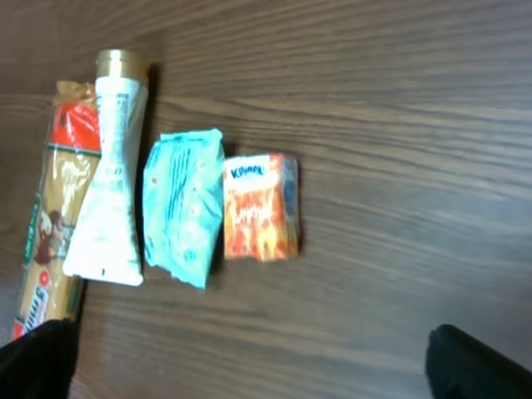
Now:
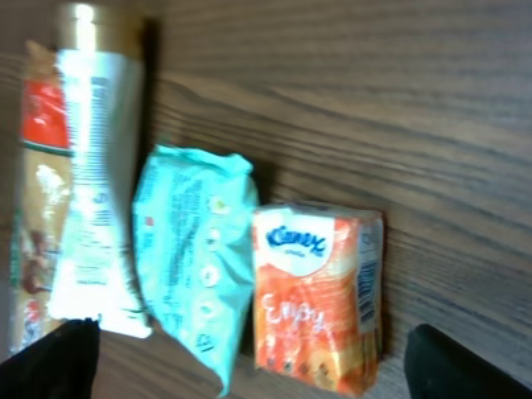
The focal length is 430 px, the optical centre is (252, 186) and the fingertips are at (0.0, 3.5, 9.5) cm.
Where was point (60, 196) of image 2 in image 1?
[78, 184]
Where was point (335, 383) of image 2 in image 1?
[272, 251]
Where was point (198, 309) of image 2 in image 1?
[185, 235]
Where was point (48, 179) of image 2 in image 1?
[71, 171]
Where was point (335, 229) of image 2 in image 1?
[270, 159]
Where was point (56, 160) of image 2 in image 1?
[78, 158]
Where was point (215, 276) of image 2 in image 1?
[198, 211]
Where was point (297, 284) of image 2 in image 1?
[250, 195]
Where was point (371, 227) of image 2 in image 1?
[290, 162]
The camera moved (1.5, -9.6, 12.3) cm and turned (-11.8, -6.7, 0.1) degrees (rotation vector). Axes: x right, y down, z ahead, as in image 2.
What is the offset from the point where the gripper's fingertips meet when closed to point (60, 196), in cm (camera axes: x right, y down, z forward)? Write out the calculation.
Same point in image 1: (78, 184)
Lens distortion: small
Without the rotation = (78, 184) rotated by (11.8, 6.7, -0.1) degrees = (131, 96)
Disparity in y = 96 - 196 = -100 px
Pixels from centre = 96 - 186 = -90 px
Depth = (focal length · move down - pixels from centre · move ahead) / disparity = (430 · (-9.6) - (-90) · 12.3) / (-100) = (-4128 - (-1107)) / (-100) = -3021 / (-100) = 30.2 cm
Right of the camera = (x - centre x) · depth / focal length = (60 - 252) · 30.2 / 430 = -13.5 cm
Down from the camera = (y - centre y) · depth / focal length = (196 - 186) · 30.2 / 430 = 0.7 cm
From the fingertips = (right, down, depth) - fingertips = (-13.5, 0.7, 30.2) - (0.0, 3.5, 9.5) = (-13.5, -2.8, 20.7) cm
Would closing now pinch that exact spot? no
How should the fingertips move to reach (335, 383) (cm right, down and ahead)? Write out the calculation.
Same point in image 1: (272, 251)
Lens distortion: small
Without the rotation = (272, 251) rotated by (11.8, 6.7, -0.1) degrees = (323, 162)
Disparity in y = 162 - 383 = -221 px
Pixels from centre = 162 - 186 = -24 px
Depth = (focal length · move down - pixels from centre · move ahead) / disparity = (430 · (-9.6) - (-24) · 12.3) / (-221) = (-4128 - (-295.2)) / (-221) = -3832.8 / (-221) = 17.3 cm
Right of the camera = (x - centre x) · depth / focal length = (335 - 252) · 17.3 / 430 = 3.3 cm
Down from the camera = (y - centre y) · depth / focal length = (383 - 186) · 17.3 / 430 = 7.9 cm
From the fingertips = (right, down, depth) - fingertips = (3.3, 7.9, 17.3) - (0.0, 3.5, 9.5) = (3.3, 4.4, 7.8) cm
Would closing now pinch that exact spot? no
